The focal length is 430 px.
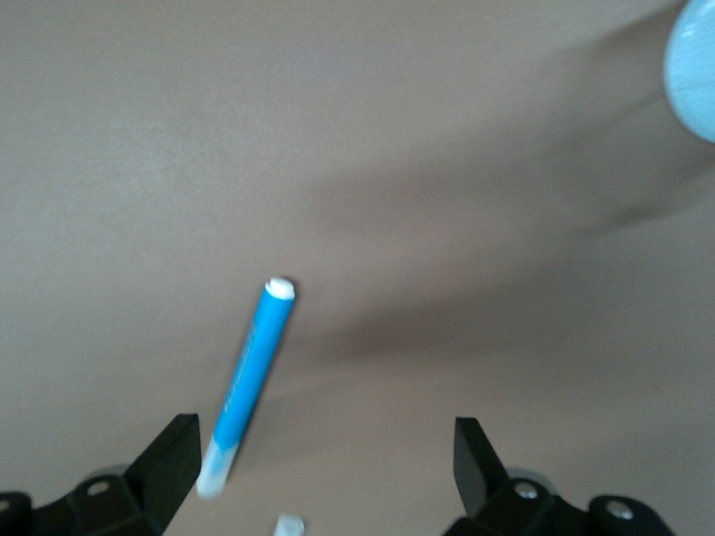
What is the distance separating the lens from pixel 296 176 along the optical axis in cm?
21.4

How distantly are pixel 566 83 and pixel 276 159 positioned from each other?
0.470 ft

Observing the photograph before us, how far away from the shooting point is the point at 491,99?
205mm

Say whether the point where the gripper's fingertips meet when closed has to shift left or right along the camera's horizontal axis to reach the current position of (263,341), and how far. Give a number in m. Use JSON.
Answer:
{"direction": "left", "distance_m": 0.040}

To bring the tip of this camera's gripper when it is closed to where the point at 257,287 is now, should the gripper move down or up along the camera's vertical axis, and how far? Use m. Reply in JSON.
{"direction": "up", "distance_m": 0.050}

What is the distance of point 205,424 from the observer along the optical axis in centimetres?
24.6

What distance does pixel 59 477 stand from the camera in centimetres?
25.4

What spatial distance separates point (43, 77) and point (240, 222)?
11.3cm

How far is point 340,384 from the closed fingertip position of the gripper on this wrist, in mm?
76

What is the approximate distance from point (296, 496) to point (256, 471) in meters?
0.029

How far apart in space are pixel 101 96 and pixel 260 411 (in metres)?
0.181

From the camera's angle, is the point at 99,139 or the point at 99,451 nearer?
the point at 99,139

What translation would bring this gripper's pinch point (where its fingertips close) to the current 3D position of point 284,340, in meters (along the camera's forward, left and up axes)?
(0.070, 0.030, 0.022)

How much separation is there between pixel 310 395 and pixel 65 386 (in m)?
0.138

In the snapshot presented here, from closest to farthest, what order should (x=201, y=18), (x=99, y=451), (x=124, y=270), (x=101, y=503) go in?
(x=101, y=503), (x=201, y=18), (x=124, y=270), (x=99, y=451)

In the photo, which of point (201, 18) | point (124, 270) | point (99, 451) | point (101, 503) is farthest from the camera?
point (99, 451)

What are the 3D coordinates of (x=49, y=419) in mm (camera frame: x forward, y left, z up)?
(245, 178, -86)

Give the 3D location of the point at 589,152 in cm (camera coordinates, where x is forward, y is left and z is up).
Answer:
(21.0, -11.2, 5.8)

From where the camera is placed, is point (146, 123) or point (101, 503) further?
point (146, 123)

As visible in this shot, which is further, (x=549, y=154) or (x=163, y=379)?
(x=163, y=379)

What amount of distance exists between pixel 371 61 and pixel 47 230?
0.184 metres

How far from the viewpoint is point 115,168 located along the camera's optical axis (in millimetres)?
213

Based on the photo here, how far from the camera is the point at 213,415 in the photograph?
24.5 cm

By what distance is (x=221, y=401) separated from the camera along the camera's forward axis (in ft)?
0.795

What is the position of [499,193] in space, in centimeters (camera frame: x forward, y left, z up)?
(21.5, -7.0, 3.8)

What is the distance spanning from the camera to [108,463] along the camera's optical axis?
0.252m

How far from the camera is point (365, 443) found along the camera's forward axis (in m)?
0.248
